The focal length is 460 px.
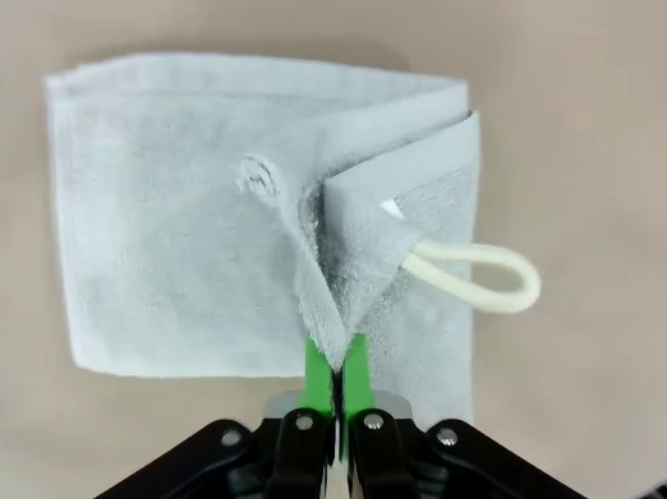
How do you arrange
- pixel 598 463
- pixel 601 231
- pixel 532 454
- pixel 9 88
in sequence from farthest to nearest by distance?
1. pixel 598 463
2. pixel 532 454
3. pixel 601 231
4. pixel 9 88

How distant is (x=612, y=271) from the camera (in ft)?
1.015

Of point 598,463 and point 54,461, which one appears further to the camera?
point 598,463

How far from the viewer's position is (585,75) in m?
0.251

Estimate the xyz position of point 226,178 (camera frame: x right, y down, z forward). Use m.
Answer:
(-0.052, -0.035, 0.223)

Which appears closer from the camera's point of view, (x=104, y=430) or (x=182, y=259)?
(x=182, y=259)

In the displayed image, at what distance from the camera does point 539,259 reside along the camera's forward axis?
11.34 inches

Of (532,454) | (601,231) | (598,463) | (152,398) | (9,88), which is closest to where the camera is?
(9,88)

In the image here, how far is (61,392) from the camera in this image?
247 mm

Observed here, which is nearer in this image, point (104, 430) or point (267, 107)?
point (267, 107)

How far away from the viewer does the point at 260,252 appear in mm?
238

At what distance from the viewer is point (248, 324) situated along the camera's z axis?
9.78 inches

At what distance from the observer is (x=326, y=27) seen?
21.2cm

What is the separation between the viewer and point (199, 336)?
0.244 meters

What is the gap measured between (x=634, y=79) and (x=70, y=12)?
1.141ft

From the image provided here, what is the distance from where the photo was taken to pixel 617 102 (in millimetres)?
262

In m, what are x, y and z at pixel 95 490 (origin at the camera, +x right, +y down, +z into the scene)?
(-0.175, 0.180, 0.279)

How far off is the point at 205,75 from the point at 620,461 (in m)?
0.552

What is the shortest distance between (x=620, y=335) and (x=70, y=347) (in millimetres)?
410

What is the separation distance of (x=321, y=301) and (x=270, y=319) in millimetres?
118

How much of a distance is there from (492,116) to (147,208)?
0.636ft

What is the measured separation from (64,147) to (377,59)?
0.543 ft

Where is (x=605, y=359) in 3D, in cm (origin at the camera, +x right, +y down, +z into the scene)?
(23.2, 9.4, 34.2)
